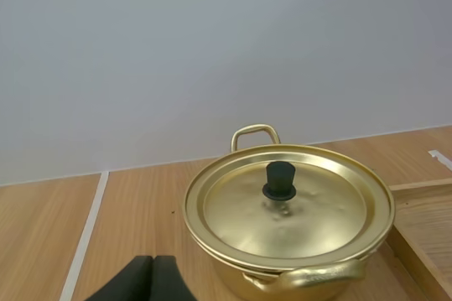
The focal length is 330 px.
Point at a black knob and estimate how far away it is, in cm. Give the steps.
Pixel: (280, 178)
Edge pixels: (279, 161), (279, 200)
Size in the image = 200 - 161 = 39 px
Physical size: about 3.2 cm
Depth = focal length * physical size / size in the image = 330 * 3.2 / 39 = 27.1 cm
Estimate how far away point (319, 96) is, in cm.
44.0
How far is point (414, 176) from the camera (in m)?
0.387
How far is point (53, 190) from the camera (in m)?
0.482
